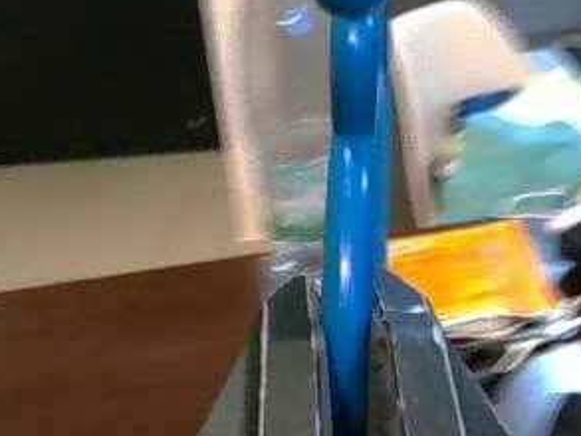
| lens-to-surface at (365, 189) distance | 3.8 in |
| the surface at (296, 371) depth from viewpoint | 3.4 in |
| the surface at (534, 115) observed depth | 50.3 in |
| viewer distance to the surface at (570, 157) | 45.4 in |
| proximity winner the surface at (552, 248) vs the surface at (340, 240) | the surface at (340, 240) |
